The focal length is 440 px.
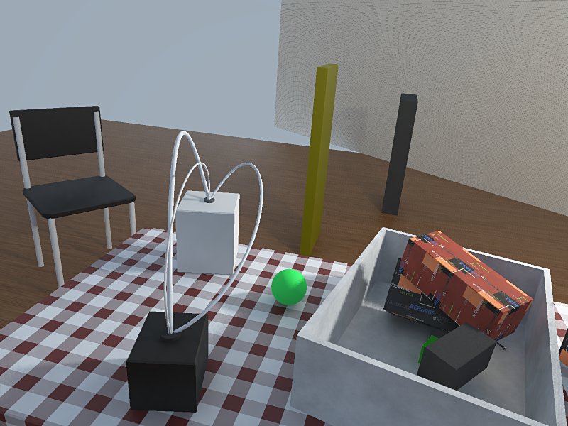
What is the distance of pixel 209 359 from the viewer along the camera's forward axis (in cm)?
67.0

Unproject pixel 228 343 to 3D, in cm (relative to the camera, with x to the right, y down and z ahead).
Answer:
(-9.0, 21.3, 70.6)

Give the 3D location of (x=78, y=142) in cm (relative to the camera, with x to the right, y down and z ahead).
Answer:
(-109.8, -37.7, 232.4)

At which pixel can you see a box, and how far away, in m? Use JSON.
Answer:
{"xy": [463, 285], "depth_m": 0.650}

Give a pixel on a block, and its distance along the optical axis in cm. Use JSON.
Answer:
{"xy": [456, 357], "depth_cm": 54.9}

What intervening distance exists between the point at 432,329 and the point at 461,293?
145 mm

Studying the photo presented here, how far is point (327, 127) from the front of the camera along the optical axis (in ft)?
8.509

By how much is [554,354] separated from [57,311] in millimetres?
763

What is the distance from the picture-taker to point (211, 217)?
85.0cm

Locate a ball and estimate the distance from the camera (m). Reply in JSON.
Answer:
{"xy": [289, 287], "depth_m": 0.781}

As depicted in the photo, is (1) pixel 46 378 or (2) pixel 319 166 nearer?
(1) pixel 46 378

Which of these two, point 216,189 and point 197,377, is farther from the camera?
point 216,189

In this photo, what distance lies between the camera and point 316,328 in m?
0.590

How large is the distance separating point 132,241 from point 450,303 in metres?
0.701

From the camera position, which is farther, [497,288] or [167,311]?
[497,288]

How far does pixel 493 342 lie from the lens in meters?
0.580

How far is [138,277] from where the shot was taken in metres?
0.869

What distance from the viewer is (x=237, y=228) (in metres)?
0.950

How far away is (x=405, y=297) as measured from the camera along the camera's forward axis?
75.0 centimetres

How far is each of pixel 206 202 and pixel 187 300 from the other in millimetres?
202
